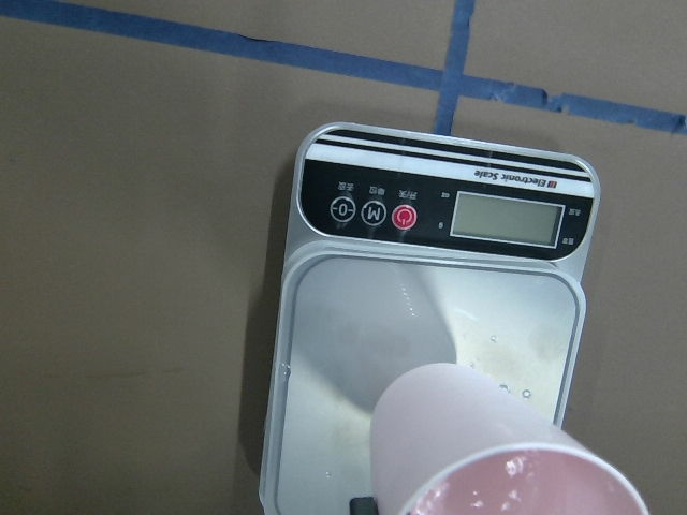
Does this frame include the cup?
yes
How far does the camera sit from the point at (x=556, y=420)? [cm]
~25.0 cm
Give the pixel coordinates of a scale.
(x=344, y=354)
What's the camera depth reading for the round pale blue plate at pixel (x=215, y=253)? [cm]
I can't answer that: there isn't a round pale blue plate in the photo.
